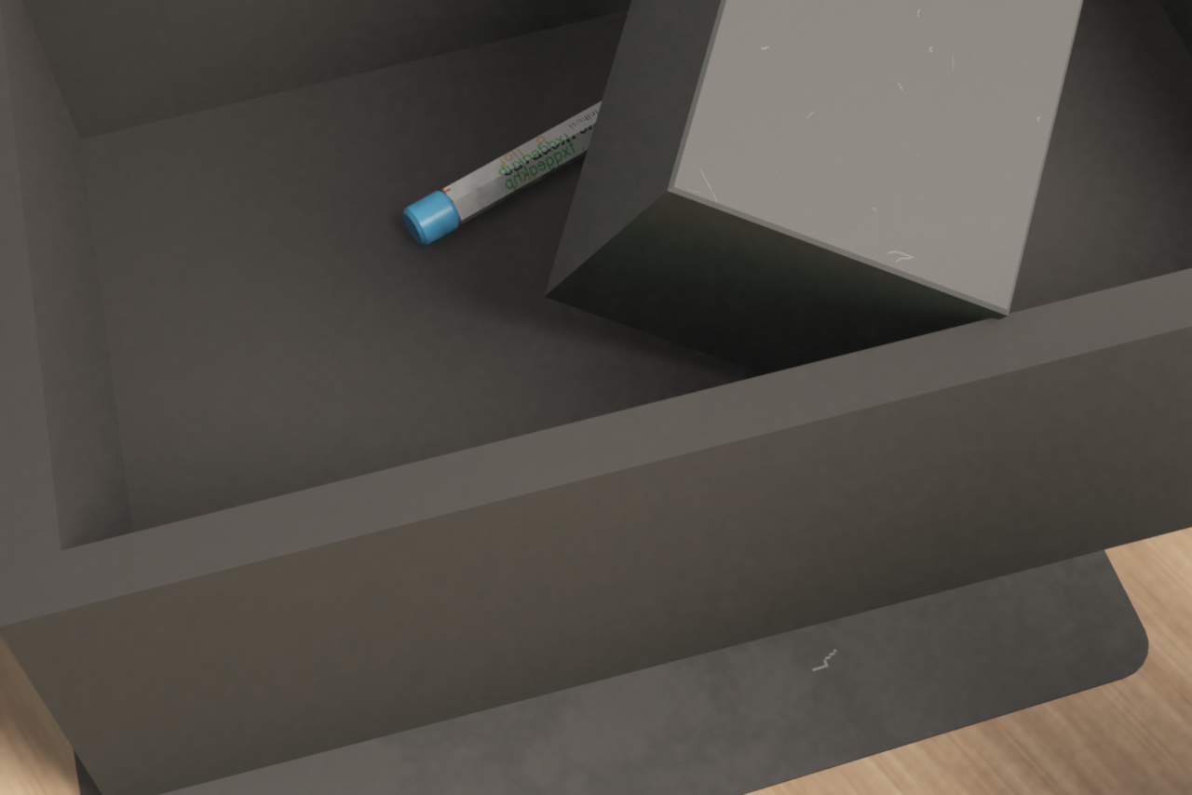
Between the spot at pixel (804, 34) and the spot at pixel (576, 513), how far is it (cm)? Roughly is fine.
=> around 10 cm
Looking at this photo, what's the depth of the spot at pixel (804, 34) (cm)? Roughly is fine.
=> around 39 cm
I'd like the distance from the camera to the spot at pixel (1035, 572). Answer in cm. Roughly is fine.
=> around 45 cm
Range to the spot at pixel (576, 513) (cm)? Roughly is fine.
=> around 39 cm
Please tell me the depth of the spot at pixel (584, 234) as seen from the camera. Answer in cm. Roughly is fine.
=> around 44 cm
Estimate the camera's range to the spot at pixel (304, 471). Answer in cm. Roughly is fine.
=> around 48 cm
